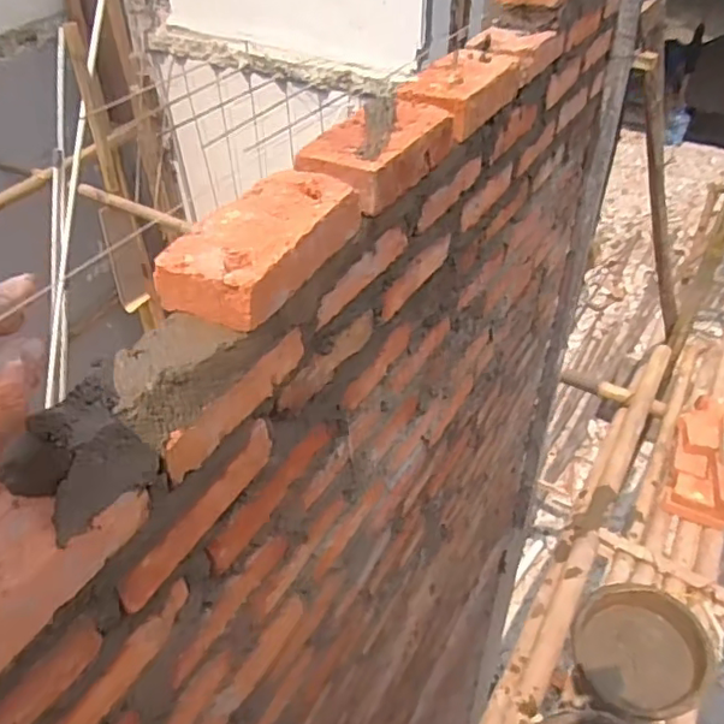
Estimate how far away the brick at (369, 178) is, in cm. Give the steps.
Opposite edges: (294, 168), (452, 116)
Actual size ≈ 15.0 cm
Size in pixels = sqrt((452 - 294)^2 + (168 - 116)^2) = 166 px
Focal length ≈ 680 px
Distance = focal length * actual size / size in pixels = 680 * 15.0 / 166 = 61.4 cm
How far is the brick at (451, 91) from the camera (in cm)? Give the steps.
Opposite edges: (398, 96), (518, 61)
Actual size ≈ 13.0 cm
Size in pixels = sqrt((518 - 398)^2 + (96 - 61)^2) = 125 px
Distance = focal length * actual size / size in pixels = 680 * 13.0 / 125 = 70.7 cm
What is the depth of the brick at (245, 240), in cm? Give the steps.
Opposite edges: (167, 311), (334, 177)
Actual size ≈ 15.6 cm
Size in pixels = sqrt((334 - 167)^2 + (311 - 177)^2) = 214 px
Distance = focal length * actual size / size in pixels = 680 * 15.6 / 214 = 49.6 cm
